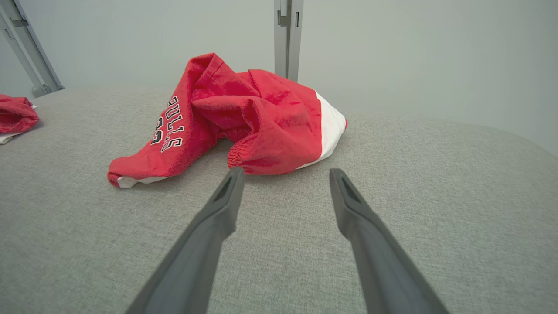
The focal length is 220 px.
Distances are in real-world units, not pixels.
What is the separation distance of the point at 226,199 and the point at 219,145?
206 mm

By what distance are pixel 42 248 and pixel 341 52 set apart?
703mm

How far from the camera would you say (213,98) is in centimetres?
20.9

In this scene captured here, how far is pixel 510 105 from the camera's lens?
595mm

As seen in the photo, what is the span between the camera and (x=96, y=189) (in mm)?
226

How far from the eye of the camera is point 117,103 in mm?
395

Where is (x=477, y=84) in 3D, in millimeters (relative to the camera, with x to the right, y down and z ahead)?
(560, -202, 587)

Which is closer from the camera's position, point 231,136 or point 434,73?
point 231,136

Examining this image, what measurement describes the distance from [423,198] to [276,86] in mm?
205

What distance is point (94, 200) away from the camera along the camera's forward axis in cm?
21.4

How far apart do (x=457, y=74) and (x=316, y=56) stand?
398 millimetres

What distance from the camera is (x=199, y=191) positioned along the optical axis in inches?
8.76

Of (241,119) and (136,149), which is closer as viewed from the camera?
(241,119)

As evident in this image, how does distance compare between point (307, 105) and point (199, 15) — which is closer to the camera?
point (307, 105)

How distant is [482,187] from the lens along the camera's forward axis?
240mm

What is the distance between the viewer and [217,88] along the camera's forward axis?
0.239m

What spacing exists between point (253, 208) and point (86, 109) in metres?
0.393

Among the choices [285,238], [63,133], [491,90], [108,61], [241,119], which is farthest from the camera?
[108,61]

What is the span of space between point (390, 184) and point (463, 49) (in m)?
0.576

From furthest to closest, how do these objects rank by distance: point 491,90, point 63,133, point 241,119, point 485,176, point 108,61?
point 108,61 > point 491,90 > point 63,133 > point 485,176 > point 241,119

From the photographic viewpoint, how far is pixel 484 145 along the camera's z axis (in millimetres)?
317

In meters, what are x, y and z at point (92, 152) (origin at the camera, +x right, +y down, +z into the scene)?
(-0.242, -0.005, 0.273)

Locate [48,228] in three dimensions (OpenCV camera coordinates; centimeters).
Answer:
(-21.6, 6.8, 19.1)
